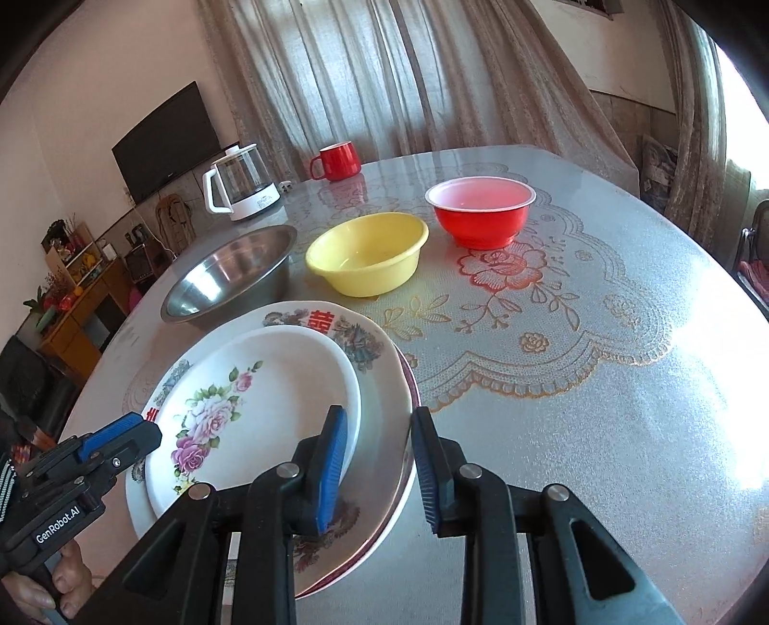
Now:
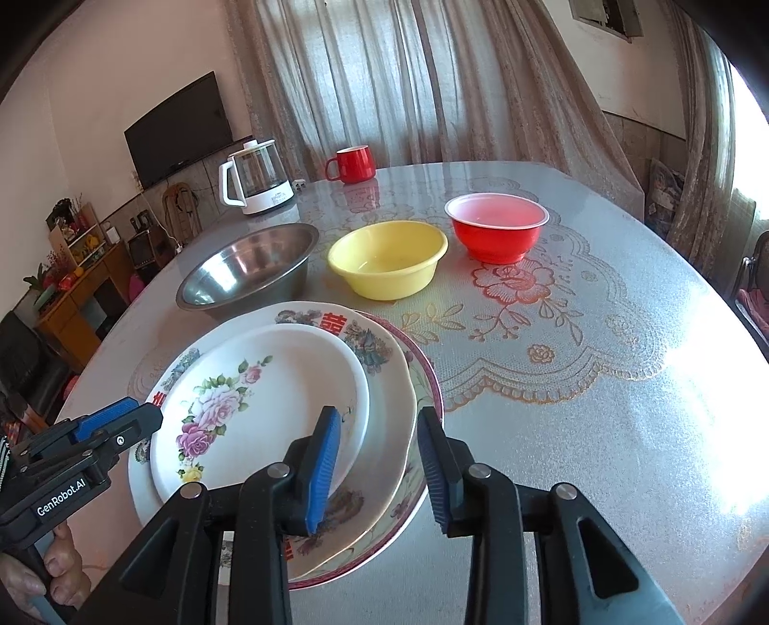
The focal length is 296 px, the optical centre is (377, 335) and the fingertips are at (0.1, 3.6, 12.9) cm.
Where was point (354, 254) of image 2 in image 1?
[334, 251]
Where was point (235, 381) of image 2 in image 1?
[226, 391]
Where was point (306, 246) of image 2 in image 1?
[285, 248]
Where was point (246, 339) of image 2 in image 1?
[235, 346]
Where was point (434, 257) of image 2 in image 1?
[413, 247]
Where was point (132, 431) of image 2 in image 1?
[128, 452]
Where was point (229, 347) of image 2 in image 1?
[219, 356]
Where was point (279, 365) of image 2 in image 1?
[269, 370]
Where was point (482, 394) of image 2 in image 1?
[469, 391]
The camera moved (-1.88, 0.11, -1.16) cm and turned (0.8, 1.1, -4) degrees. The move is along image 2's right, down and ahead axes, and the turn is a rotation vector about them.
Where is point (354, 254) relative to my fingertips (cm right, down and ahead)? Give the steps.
In image 1: (334, 251)
Lens distortion: small
Without the rotation = (334, 251) rotated by (-0.8, -1.1, 4) degrees = (334, 252)
Disparity in x = 334 − 354 = -20 px
Pixels from centre = 334 − 377 = -43 px
Depth = (focal length × move right − pixels from centre × move ahead) / disparity = (296 × (-1.88) − (-43) × (-1.16)) / (-20) = (-556.48 − 49.88) / (-20) = -606.36 / (-20) = 30.3 cm
Right of the camera ≈ -2.4 cm
Down from the camera ≈ -8.6 cm
Offset = (right, down, depth) − fingertips = (-2.4, -8.6, 30.3) − (0.1, 3.6, 12.9) = (-2.5, -12.2, 17.4) cm
Would closing now pinch that exact spot? no
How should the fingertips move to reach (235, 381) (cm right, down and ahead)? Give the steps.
In image 1: (226, 391)
Lens distortion: too large to triangulate
Depth ≈ 20.2 cm
Right of the camera ≈ -10.7 cm
Down from the camera ≈ 3.4 cm
Offset = (right, down, depth) − fingertips = (-10.7, 3.4, 20.2) − (0.1, 3.6, 12.9) = (-10.8, -0.2, 7.3) cm
Would closing now pinch that exact spot? no
